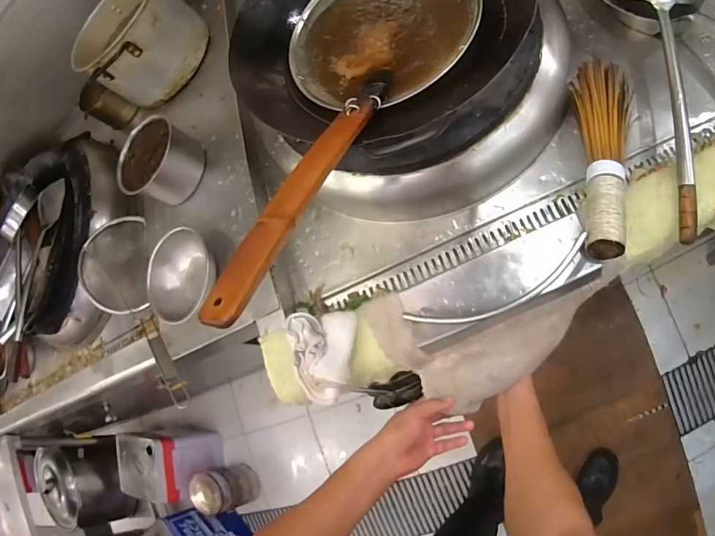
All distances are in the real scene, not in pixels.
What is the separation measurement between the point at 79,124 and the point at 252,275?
1.287 metres

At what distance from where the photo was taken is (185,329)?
0.753 meters

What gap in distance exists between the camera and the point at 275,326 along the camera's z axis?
2.213 feet

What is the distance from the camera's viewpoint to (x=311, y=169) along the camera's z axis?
17.69 inches

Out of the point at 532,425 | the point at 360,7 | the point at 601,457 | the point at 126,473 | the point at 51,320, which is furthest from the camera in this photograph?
the point at 126,473

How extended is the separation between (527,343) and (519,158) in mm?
263

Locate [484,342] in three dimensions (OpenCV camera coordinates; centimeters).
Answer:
(17.4, 10.5, 59.5)

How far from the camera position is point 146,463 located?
4.598 ft

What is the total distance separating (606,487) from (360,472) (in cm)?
97.4

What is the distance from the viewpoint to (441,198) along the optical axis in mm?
657

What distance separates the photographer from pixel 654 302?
112.6 cm

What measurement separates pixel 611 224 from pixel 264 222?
0.373 metres

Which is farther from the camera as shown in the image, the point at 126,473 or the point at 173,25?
the point at 126,473

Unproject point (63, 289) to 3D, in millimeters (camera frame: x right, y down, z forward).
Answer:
(-686, 58, 875)

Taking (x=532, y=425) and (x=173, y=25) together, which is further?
(x=173, y=25)

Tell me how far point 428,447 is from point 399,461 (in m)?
0.061

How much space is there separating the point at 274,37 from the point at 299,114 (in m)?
0.154

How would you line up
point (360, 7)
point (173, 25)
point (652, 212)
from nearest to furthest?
1. point (652, 212)
2. point (360, 7)
3. point (173, 25)

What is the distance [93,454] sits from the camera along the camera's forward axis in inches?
57.54

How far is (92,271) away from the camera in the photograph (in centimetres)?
87.1

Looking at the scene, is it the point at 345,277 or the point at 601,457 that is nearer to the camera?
the point at 345,277

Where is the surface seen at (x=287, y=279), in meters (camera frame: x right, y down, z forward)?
(-0.117, 0.019, 0.743)

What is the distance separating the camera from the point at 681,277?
1133 millimetres
